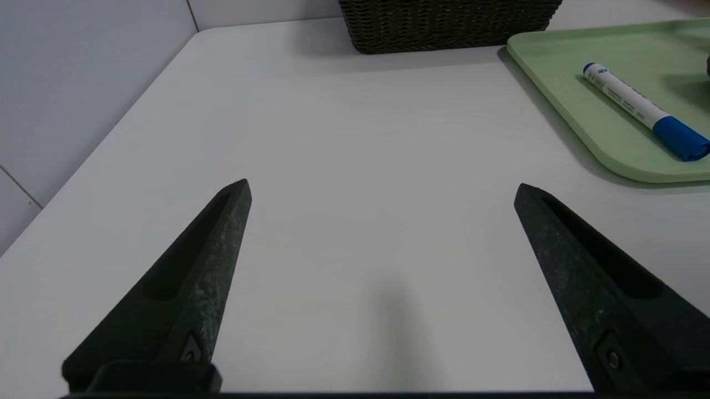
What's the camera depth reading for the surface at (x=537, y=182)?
254 mm

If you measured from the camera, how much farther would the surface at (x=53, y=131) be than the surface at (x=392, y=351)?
117 mm

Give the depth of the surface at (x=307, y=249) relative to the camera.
224 mm

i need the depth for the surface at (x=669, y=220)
219 mm

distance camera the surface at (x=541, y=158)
273 mm

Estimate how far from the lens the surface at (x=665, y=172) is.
236 mm

